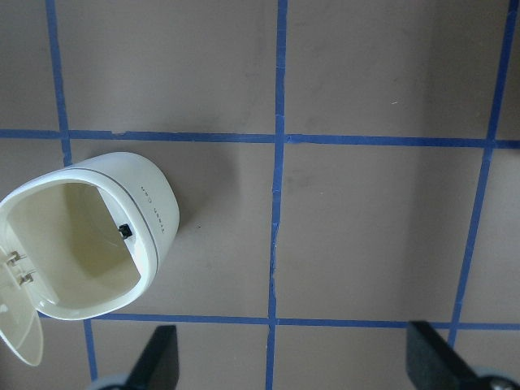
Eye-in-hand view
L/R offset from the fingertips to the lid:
200 mm left.
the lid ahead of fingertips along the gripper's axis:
127 mm.
